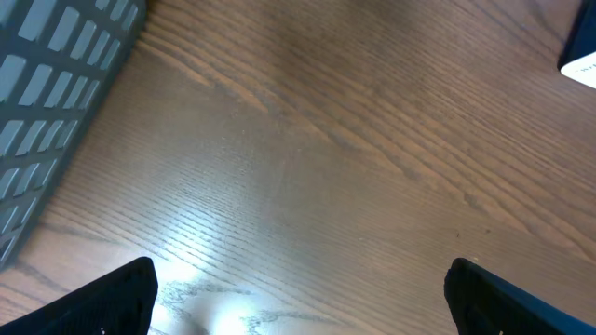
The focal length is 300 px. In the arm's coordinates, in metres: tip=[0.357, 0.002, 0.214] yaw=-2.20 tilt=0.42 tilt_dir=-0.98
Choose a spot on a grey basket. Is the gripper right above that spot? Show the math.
Grey basket: pixel (67, 37)
Spot straight below the gripper: (266, 186)
Offset right in the picture ≈ -0.125 m
Offset up in the picture ≈ 0.106 m
Picture right, in the arm's axes = (cos(yaw), sin(yaw)) = (cos(-2.20), sin(-2.20)) = (-0.589, -0.808)
Picture up, in the arm's axes = (-sin(yaw), cos(yaw)) = (0.808, -0.589)
Move = offset right × picture right + offset up × picture up = -0.125 × (-0.589, -0.808) + 0.106 × (0.808, -0.589) = (0.159, 0.039) m
Goal = tip + move = (0.357, 0.002) + (0.159, 0.039) = (0.516, 0.041) m
Length of the move = √(0.159² + 0.039²) = 0.164 m
Lined up (within 0.02 m)? 0.164 ≥ 0.02, so no
